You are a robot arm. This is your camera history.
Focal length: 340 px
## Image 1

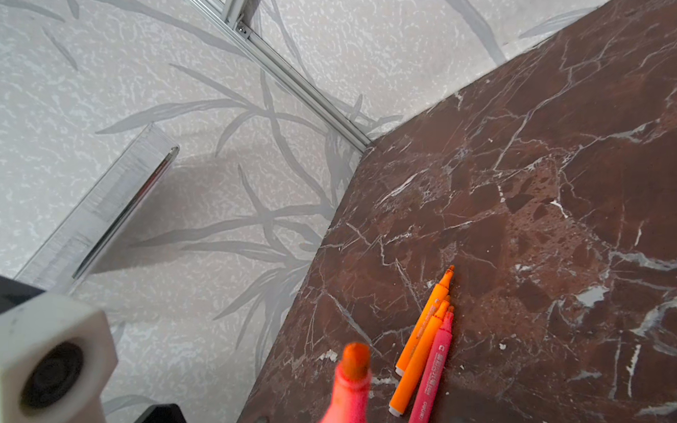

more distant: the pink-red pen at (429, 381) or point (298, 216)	point (298, 216)
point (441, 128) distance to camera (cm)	58.8
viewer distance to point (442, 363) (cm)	31.4
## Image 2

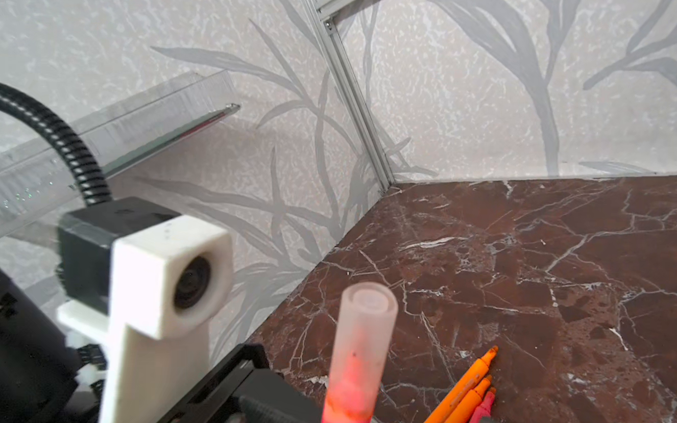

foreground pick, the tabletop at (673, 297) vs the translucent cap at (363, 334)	translucent cap
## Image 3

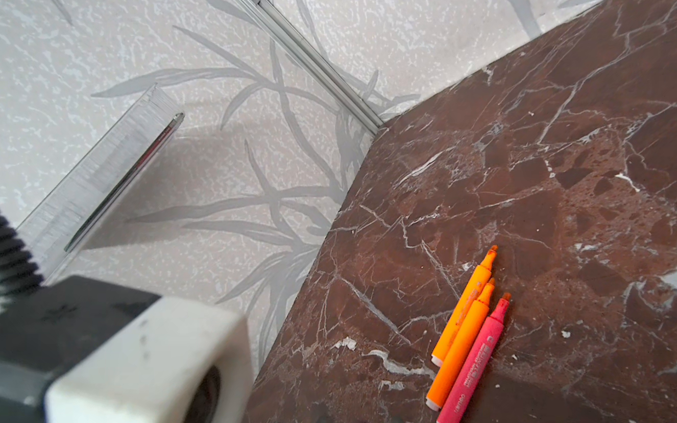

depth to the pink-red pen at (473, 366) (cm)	27.5
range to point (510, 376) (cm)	25.9
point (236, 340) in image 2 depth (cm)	67.6
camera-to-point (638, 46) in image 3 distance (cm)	34.9
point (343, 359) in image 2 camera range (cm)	9.4
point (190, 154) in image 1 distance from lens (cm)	71.4
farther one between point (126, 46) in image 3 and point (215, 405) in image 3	point (126, 46) in image 3
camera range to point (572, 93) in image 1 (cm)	38.3
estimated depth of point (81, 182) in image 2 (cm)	14.7
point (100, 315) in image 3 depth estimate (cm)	7.1
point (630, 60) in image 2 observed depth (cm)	46.8
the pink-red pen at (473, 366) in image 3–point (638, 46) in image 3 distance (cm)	34.7
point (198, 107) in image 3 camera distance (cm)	67.3
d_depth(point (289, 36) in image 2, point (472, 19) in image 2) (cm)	15.3
